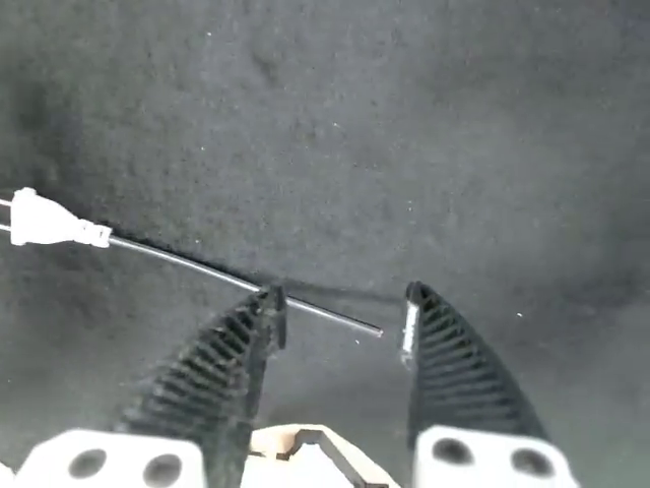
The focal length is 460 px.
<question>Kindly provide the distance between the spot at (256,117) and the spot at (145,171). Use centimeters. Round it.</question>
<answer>5 cm.</answer>
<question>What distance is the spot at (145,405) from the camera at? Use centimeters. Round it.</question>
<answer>9 cm.</answer>
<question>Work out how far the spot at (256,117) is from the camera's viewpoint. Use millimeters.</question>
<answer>180 mm.</answer>
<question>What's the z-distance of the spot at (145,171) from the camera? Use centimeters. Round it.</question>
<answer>20 cm.</answer>
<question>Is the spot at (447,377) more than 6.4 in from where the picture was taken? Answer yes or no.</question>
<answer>No.</answer>
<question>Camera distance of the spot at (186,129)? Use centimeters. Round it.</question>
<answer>18 cm.</answer>
